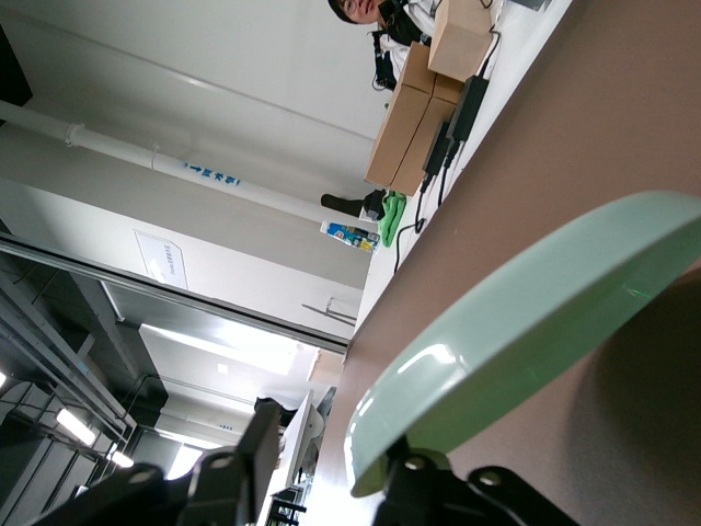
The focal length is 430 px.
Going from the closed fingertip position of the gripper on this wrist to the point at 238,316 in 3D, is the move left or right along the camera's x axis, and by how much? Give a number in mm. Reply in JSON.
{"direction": "left", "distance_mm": 331}

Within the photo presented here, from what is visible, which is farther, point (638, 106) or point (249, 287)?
point (249, 287)

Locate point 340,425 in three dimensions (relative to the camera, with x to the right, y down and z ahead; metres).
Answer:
(-0.033, 0.373, 1.001)

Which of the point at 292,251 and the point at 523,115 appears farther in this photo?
the point at 292,251

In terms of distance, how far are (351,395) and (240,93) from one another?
2086mm

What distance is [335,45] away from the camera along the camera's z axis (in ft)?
7.10

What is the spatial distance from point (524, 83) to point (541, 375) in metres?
0.41

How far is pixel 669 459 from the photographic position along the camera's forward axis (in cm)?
18.3

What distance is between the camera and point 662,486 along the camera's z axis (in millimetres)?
183

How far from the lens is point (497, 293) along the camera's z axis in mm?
121

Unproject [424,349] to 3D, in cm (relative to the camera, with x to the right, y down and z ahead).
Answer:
(2.1, 2.5, 12.9)

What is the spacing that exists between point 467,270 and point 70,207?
289.7 cm

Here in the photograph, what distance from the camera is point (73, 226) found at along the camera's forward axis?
2.80 meters

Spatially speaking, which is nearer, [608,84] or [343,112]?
[608,84]

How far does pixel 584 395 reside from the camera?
0.25 metres

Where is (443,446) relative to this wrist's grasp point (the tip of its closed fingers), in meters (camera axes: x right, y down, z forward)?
(0.061, 0.040, 0.077)

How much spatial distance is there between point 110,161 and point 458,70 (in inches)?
101.67

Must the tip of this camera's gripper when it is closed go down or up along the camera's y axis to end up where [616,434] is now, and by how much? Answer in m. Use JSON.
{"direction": "down", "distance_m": 0.023}

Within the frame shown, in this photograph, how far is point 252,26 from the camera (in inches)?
85.98

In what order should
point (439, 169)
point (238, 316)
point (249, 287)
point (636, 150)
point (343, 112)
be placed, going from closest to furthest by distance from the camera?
point (636, 150)
point (439, 169)
point (238, 316)
point (343, 112)
point (249, 287)

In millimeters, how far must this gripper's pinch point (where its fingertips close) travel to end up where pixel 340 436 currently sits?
859

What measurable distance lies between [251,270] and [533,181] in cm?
243.1

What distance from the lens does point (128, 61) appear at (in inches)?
97.56

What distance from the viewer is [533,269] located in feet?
0.39

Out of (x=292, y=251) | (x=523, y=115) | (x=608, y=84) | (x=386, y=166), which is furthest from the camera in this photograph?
(x=292, y=251)

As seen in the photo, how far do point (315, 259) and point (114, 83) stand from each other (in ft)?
5.44

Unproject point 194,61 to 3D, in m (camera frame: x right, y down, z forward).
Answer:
(-0.907, -1.170, 2.395)
